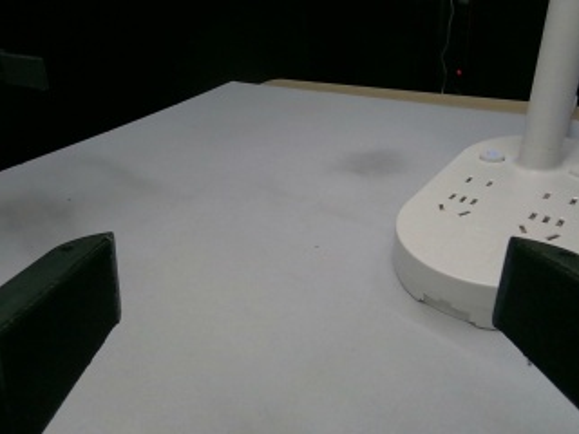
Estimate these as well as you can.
Question: What's the camera depth reading for point (402, 387)? Answer in millimetres. Leave out the unit.
Answer: 181

Question: Point (478, 415) and point (243, 91): which is further from the camera?
Answer: point (243, 91)

Question: which is nearer, point (460, 49) or point (8, 181)
Answer: point (8, 181)

Question: Is point (297, 382) further away from the camera than point (132, 252)?
Answer: Nope

Question: Using depth, how far is point (402, 387) from point (297, 382)? Answer in millimetres. Leave out the unit.
Answer: 48

